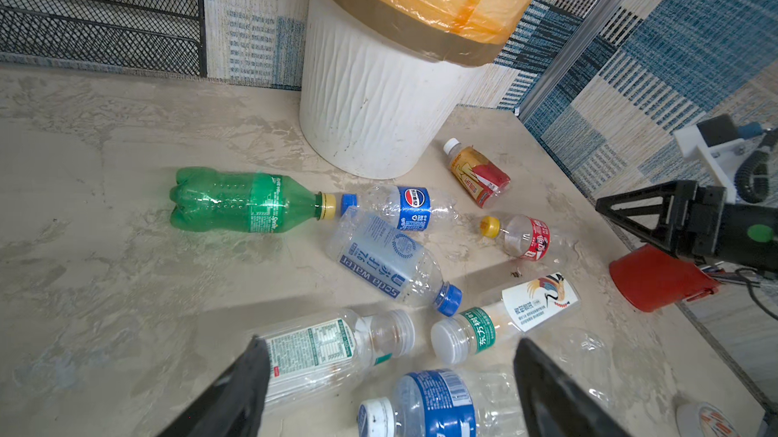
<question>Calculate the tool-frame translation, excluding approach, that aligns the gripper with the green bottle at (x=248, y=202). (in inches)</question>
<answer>Left: 5.5 inches, then down: 2.2 inches</answer>
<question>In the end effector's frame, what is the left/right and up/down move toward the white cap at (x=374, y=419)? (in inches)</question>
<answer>Left: 0.4 inches, then down: 6.6 inches</answer>
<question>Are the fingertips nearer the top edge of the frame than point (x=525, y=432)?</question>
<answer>Yes</answer>
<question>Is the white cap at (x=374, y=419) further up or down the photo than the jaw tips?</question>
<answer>Down</answer>
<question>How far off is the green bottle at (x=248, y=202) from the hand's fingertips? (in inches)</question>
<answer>About 9.7 inches</answer>
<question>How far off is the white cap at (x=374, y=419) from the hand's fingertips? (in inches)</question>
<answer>About 7.1 inches</answer>
